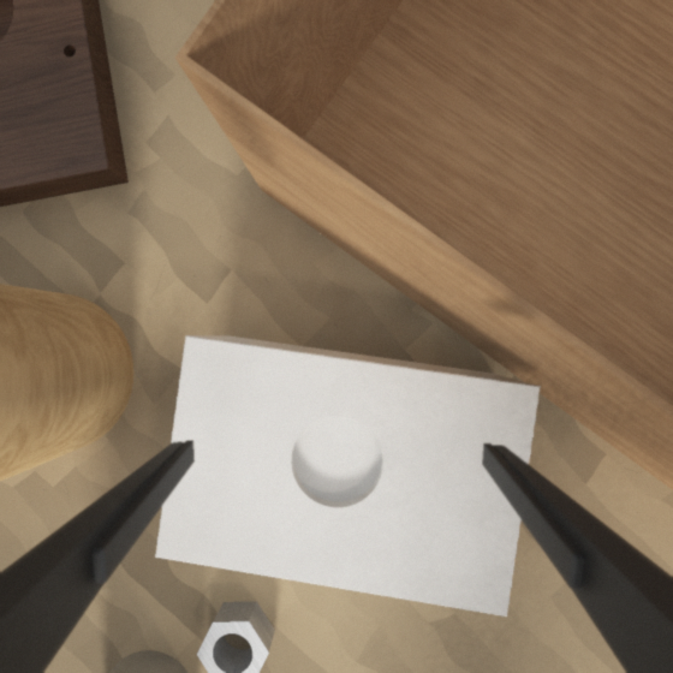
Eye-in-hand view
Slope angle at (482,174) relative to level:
0 deg
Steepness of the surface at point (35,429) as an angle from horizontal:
90 deg
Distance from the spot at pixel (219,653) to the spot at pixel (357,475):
5 inches
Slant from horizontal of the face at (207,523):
0 deg
